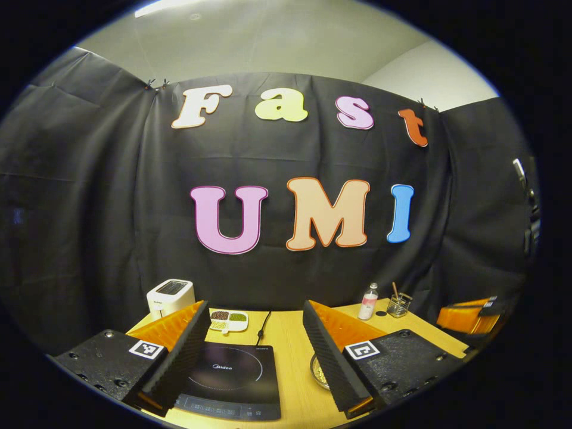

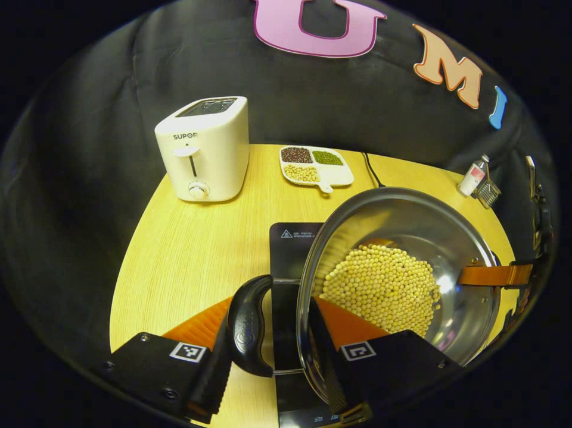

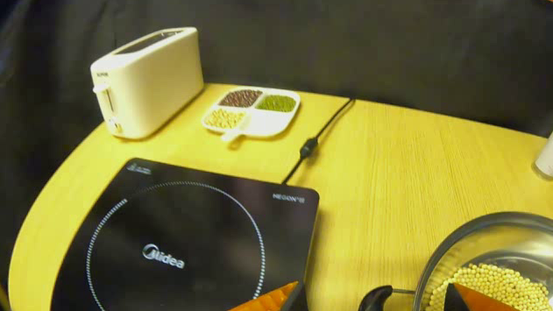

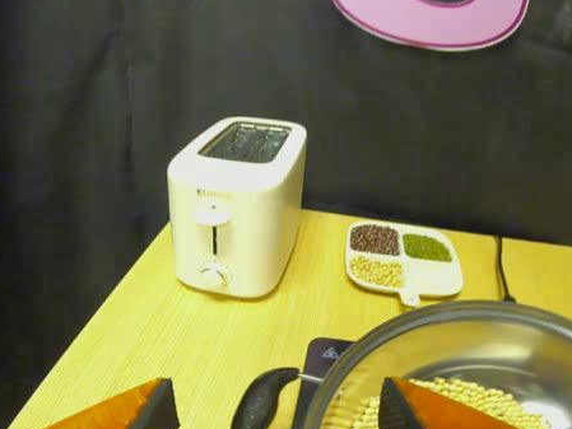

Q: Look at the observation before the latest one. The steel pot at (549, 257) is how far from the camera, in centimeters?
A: 18.4
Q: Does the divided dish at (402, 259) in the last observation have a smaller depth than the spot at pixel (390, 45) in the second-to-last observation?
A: no
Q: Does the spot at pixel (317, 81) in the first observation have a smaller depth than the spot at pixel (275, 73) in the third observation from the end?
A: no
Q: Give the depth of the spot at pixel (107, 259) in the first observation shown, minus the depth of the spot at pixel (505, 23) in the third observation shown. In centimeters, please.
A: 17.7
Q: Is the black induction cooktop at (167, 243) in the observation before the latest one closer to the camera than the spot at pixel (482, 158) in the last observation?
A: yes
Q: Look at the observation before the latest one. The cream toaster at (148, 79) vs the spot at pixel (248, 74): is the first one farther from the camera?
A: no
